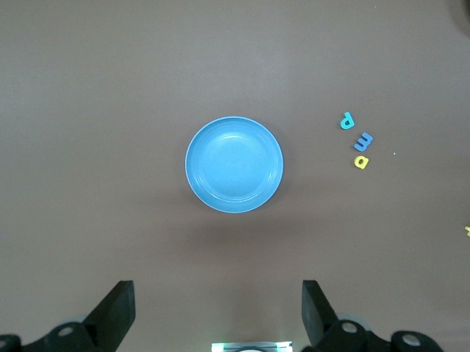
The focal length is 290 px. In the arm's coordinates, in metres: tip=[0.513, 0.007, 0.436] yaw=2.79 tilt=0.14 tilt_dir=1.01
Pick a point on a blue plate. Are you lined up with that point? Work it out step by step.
Blue plate: at (233, 155)
Where the gripper would land: (238, 161)
Error right in the picture ≈ -0.010 m
Error up in the picture ≈ 0.011 m
Picture right, in the arm's axes = (cos(yaw), sin(yaw)) = (cos(2.79), sin(2.79)) = (-0.939, 0.344)
Picture up, in the arm's axes = (-sin(yaw), cos(yaw)) = (-0.344, -0.939)
Move = error right × picture right + error up × picture up = -0.010 × (-0.939, 0.344) + 0.011 × (-0.344, -0.939) = (0.006, -0.014) m
Goal = tip + move = (0.513, 0.007) + (0.006, -0.014) = (0.519, -0.007) m
Distance to move = √(0.006² + (-0.014)²) = 0.015 m
Lined up (within 0.02 m)? 0.015 < 0.02, so yes
